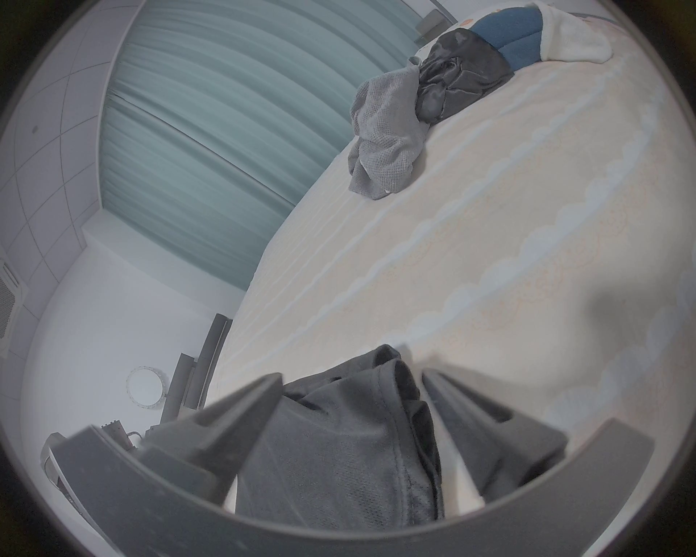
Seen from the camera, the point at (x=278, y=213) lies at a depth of 61.4 inches.
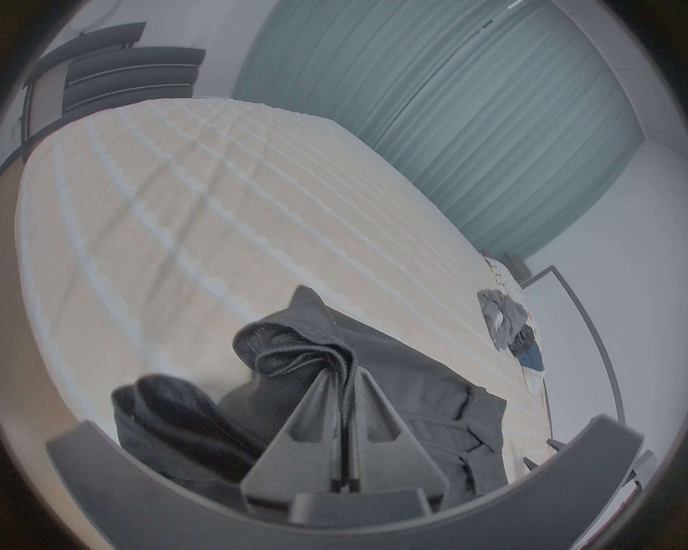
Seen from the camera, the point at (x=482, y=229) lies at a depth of 52.4 inches.
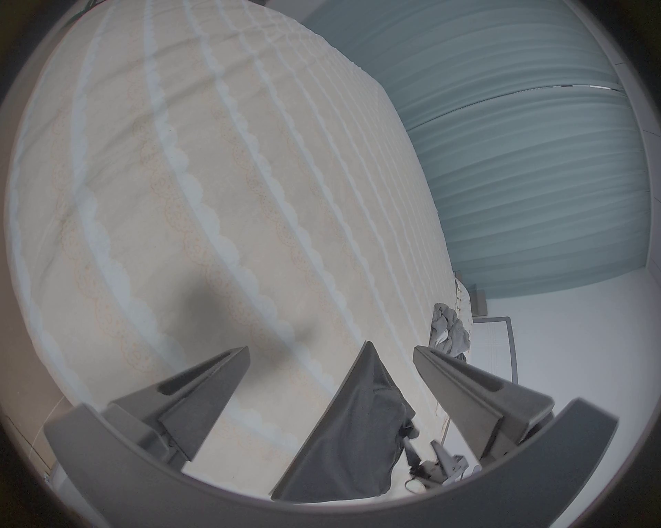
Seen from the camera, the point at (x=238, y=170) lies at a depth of 5.5 inches.
